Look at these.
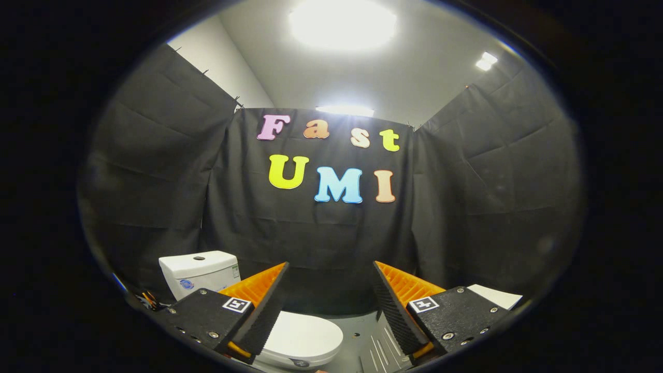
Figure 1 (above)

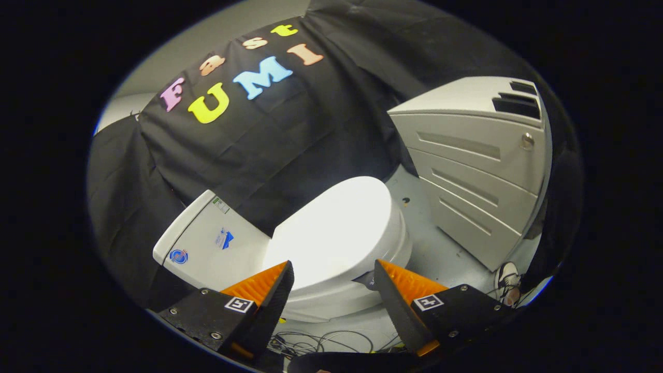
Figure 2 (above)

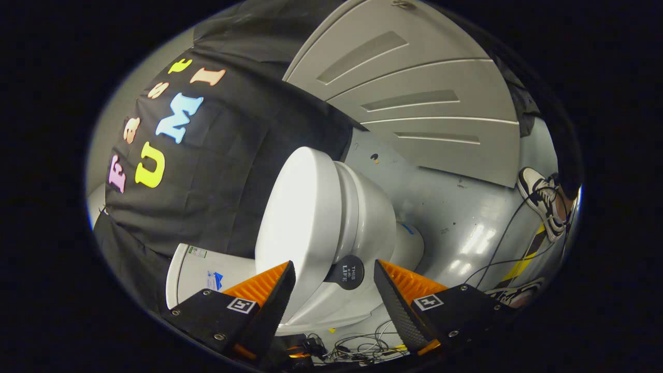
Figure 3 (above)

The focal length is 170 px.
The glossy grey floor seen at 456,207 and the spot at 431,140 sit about 0.24 m from each other.
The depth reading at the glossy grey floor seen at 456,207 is 0.39 m.
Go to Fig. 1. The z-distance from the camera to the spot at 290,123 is 1.49 m.
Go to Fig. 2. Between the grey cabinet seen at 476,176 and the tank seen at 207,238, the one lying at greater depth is the tank.
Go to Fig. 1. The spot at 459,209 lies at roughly 0.79 m from the camera.
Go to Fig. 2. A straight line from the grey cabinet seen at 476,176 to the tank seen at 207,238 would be 0.62 m long.
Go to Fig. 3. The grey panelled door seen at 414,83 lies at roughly 0.15 m from the camera.
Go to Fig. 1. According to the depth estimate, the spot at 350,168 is 1.33 m from the camera.
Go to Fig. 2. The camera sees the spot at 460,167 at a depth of 0.26 m.
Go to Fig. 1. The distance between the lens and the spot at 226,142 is 1.25 m.
